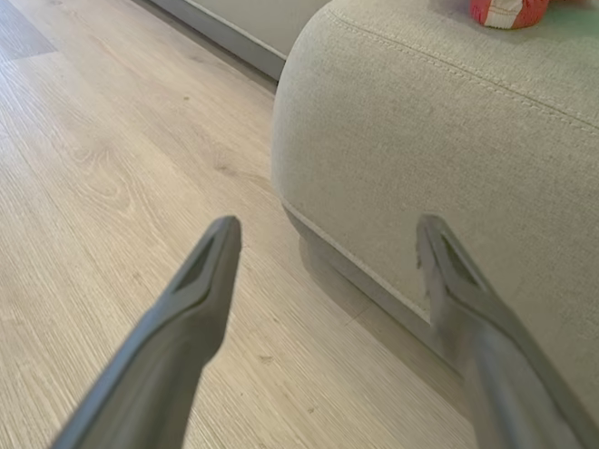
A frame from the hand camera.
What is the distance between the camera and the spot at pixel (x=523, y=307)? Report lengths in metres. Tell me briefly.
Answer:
0.326 m.
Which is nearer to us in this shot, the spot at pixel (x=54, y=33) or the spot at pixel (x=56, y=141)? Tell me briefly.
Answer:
The spot at pixel (x=56, y=141) is closer.
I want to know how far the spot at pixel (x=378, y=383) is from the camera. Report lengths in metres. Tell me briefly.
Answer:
Approximately 0.500 m.
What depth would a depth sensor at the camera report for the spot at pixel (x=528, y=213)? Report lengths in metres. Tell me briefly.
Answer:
0.294 m, roughly.
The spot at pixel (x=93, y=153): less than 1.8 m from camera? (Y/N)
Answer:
Y
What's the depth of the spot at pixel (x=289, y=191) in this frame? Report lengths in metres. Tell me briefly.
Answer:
It's about 0.498 m away.
